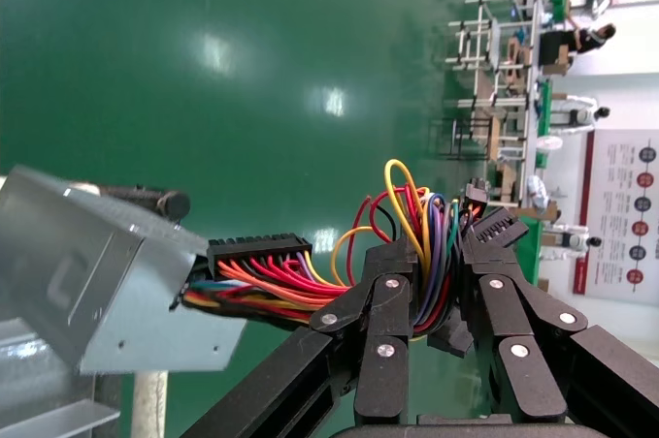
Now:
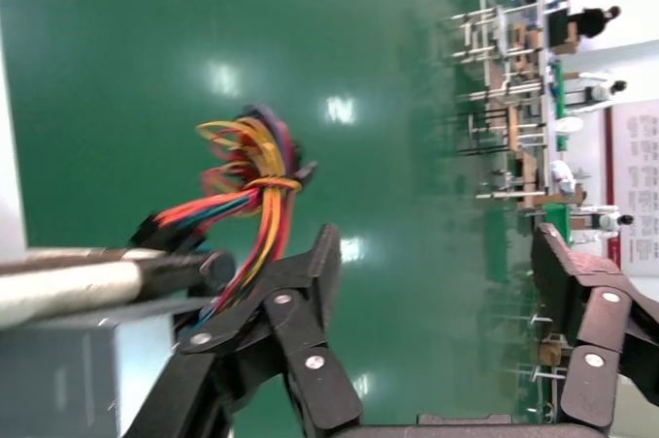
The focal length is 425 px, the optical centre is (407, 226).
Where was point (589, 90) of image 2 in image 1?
[574, 112]
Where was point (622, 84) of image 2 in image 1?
[606, 111]
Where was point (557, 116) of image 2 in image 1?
[539, 133]
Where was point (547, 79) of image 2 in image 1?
[533, 96]
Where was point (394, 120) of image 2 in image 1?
[379, 116]
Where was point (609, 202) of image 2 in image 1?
[582, 223]
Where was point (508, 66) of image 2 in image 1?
[497, 78]
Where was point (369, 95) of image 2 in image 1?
[357, 88]
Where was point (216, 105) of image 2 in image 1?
[206, 78]
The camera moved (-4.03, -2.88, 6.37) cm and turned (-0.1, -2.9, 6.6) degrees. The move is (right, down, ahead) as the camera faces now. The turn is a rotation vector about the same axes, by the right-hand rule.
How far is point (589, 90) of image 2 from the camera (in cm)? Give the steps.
Match in image 1: (574, 112)
Lens distortion: small
With the camera's turn undone = (574, 112) rotated by (0.1, 2.9, -6.6) degrees = (585, 89)
Disparity in x = 585 − 589 = -4 px, too small to triangulate
Estimated depth ≈ 626.5 cm
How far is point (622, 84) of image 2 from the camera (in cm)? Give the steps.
Match in image 1: (606, 111)
Lens distortion: small
With the camera's turn undone = (606, 111) rotated by (0.1, 2.9, -6.6) degrees = (618, 83)
Disparity in x = 618 − 622 = -4 px, too small to triangulate
Estimated depth ≈ 616.0 cm
